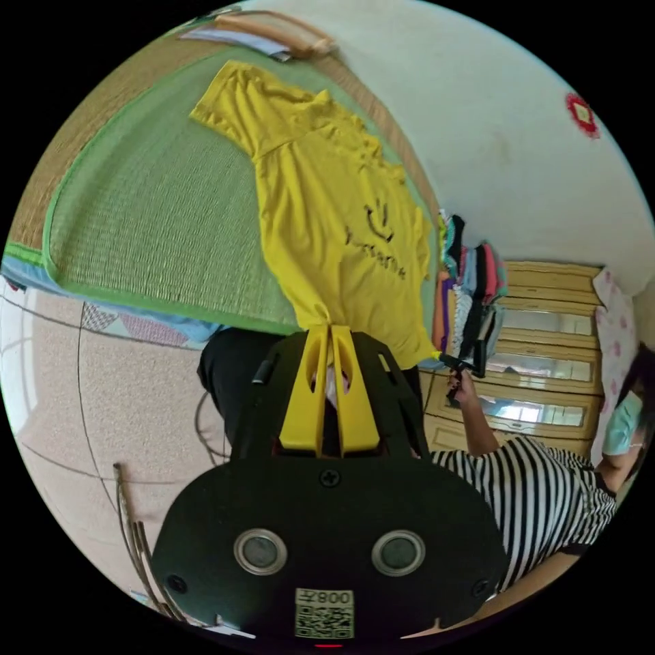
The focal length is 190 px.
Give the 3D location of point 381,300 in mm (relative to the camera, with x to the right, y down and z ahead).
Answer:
(108, -66, 382)

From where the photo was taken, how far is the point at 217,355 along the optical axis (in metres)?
0.21

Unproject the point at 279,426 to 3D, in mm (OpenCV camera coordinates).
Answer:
(-18, 35, 65)

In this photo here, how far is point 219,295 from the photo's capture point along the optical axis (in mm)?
175

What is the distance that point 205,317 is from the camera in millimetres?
165

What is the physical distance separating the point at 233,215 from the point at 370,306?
26.8 cm

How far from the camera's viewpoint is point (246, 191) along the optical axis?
181mm

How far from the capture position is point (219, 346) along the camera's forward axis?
21.1 centimetres

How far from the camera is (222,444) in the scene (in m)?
0.66

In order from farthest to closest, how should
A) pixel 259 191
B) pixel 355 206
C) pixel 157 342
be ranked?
pixel 157 342
pixel 355 206
pixel 259 191

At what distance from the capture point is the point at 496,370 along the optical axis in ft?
3.37

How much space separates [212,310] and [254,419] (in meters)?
0.15

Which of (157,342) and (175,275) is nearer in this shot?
(175,275)

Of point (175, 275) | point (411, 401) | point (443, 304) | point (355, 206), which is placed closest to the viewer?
point (411, 401)

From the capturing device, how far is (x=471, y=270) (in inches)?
36.96

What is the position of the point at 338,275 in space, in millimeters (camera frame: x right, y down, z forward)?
(15, -87, 285)

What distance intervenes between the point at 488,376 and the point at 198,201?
63.52 inches

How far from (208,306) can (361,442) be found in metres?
0.18

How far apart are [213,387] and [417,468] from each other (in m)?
0.23

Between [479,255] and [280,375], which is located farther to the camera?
[479,255]

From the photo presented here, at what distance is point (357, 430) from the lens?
0.07 meters

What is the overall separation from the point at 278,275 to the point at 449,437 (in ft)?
4.91
